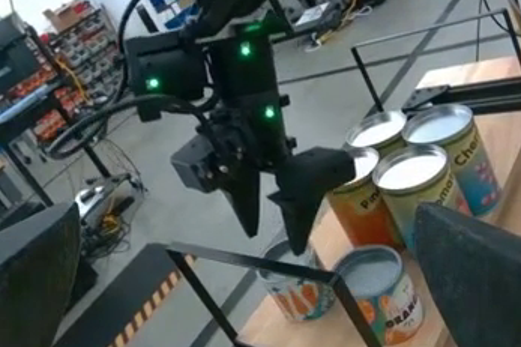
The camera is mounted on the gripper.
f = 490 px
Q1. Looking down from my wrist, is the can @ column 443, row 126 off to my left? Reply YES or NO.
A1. NO

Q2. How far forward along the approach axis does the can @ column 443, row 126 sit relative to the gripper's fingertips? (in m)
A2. 0.348 metres

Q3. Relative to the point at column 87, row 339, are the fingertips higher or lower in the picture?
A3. higher

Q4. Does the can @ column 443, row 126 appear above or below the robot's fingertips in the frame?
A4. above

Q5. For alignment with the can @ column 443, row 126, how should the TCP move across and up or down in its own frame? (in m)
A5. right by 0.219 metres, down by 0.094 metres

